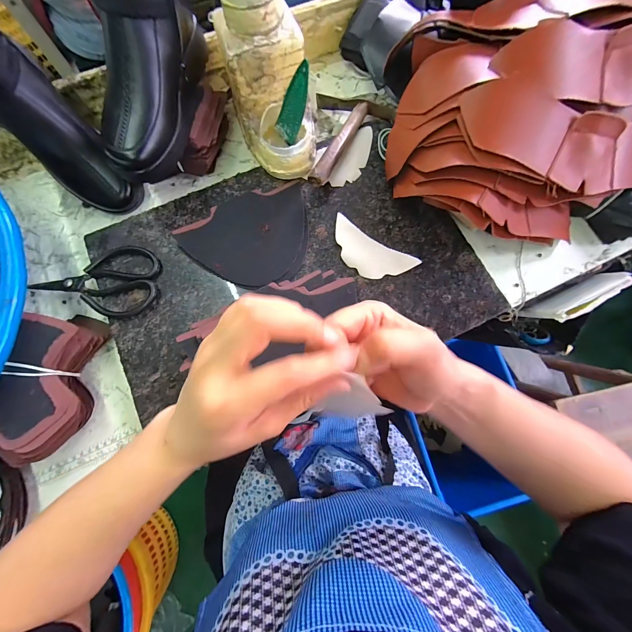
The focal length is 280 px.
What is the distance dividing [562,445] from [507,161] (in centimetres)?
29.0

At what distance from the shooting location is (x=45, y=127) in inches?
13.49

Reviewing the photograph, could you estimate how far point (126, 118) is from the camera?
1.092 feet

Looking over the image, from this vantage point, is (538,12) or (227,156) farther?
(227,156)

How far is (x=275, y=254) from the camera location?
0.40 meters

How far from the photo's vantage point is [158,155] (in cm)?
35.4

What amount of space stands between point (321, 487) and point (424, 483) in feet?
0.53

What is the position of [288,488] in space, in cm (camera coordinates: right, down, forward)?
(-3.5, 22.1, 36.3)

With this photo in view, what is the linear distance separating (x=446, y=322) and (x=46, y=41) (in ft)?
5.77

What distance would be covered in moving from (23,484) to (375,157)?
641 millimetres

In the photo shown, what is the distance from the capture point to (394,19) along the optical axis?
41.8cm

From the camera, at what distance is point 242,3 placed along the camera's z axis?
0.32 metres

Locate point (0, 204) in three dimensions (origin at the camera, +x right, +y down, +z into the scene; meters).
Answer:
(-0.377, -0.134, 0.338)

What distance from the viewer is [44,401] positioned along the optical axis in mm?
317

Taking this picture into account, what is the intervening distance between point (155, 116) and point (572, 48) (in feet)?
1.57

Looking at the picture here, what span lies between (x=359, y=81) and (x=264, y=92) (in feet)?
0.70

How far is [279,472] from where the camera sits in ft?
1.21

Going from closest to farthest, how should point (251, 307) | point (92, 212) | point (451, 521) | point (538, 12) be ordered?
point (251, 307), point (451, 521), point (538, 12), point (92, 212)

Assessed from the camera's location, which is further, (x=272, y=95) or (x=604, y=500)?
(x=272, y=95)

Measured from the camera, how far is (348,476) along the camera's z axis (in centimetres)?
39.0

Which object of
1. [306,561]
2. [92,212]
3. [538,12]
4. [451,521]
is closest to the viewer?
[306,561]

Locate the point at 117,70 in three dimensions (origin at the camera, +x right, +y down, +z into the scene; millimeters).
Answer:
(-226, -279, 322)

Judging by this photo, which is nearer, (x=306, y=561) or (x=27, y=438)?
(x=306, y=561)
